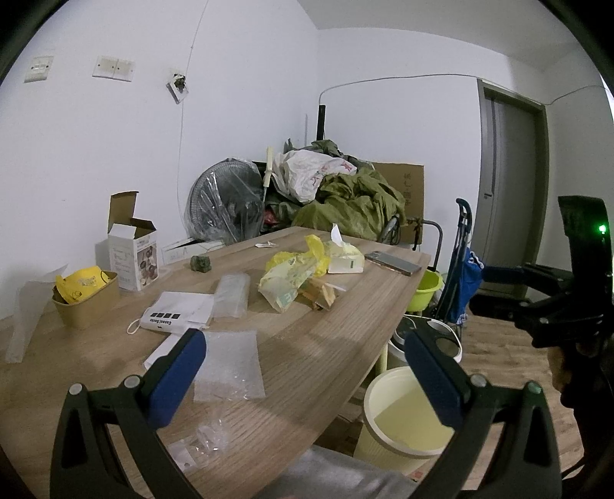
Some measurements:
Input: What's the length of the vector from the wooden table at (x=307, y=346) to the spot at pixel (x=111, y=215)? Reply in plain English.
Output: Roughly 48.6 cm.
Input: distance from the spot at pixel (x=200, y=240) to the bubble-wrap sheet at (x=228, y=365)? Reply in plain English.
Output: roughly 79.8 cm
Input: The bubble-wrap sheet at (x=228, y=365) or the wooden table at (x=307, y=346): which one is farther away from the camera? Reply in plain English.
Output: The wooden table is the farther one.
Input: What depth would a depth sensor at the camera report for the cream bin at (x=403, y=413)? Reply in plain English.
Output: Approximately 45.7 cm.
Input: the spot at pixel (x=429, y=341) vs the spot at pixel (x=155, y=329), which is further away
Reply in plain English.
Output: I'd go with the spot at pixel (x=155, y=329).
